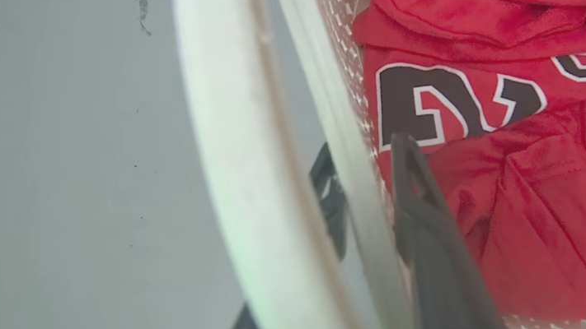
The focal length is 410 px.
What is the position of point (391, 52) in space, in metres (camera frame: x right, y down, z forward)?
(0.056, -0.065, 0.225)

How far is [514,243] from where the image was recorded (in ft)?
0.647

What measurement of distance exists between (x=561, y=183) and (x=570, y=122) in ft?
0.113

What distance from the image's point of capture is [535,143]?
0.195 meters

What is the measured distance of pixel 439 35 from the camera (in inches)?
7.87

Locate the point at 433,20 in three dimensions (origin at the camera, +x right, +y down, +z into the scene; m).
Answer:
(0.073, -0.075, 0.197)

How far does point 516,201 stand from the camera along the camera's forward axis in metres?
0.196

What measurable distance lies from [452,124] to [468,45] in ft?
0.148

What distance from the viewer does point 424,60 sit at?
0.220m

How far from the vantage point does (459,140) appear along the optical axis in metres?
0.207

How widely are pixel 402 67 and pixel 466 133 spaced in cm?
5.3

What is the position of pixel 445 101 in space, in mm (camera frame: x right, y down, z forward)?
(83, -34, 210)

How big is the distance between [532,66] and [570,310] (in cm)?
12.9

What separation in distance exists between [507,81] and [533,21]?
3.4 centimetres

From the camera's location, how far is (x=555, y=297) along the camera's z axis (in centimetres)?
18.8

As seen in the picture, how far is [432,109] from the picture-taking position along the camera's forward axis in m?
0.211

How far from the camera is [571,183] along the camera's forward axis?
0.606ft
